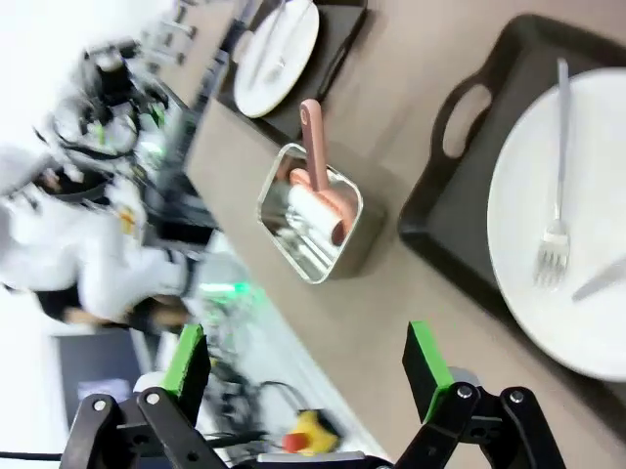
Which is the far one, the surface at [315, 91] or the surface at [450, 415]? surface at [315, 91]
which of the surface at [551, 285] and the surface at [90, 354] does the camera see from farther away surface at [90, 354]
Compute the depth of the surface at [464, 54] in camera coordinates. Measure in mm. 345
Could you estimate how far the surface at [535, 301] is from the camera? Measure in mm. 266
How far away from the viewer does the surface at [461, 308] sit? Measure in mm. 325
